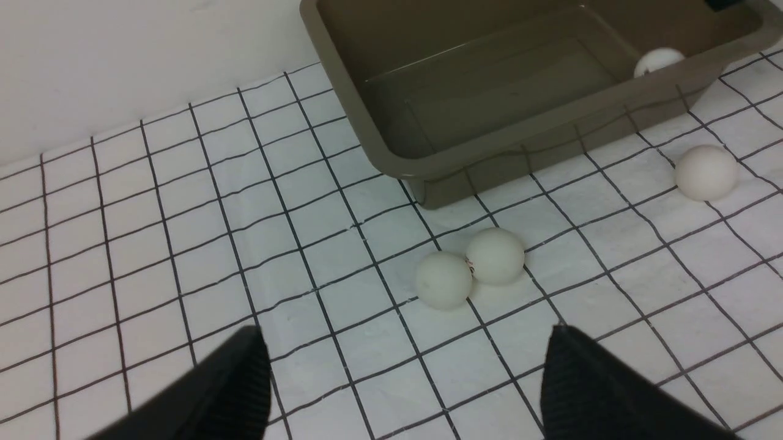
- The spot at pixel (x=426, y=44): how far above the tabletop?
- Its height is 1.5 centimeters.
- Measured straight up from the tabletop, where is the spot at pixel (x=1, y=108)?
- It's 5.5 centimeters up.
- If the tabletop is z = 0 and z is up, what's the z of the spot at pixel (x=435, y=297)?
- Its height is 2.1 centimeters.
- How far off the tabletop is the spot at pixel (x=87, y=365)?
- Its height is 0.0 centimeters.
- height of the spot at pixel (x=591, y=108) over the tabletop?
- Its height is 9.1 centimeters.
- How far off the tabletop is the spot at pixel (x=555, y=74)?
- It's 0.0 centimeters up.
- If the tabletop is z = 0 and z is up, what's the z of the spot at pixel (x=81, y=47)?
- It's 8.5 centimeters up.
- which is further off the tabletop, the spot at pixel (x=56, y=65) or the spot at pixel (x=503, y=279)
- It's the spot at pixel (x=56, y=65).
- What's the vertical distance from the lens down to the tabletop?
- The camera is at 35.1 centimeters.
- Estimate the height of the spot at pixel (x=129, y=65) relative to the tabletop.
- Its height is 5.6 centimeters.
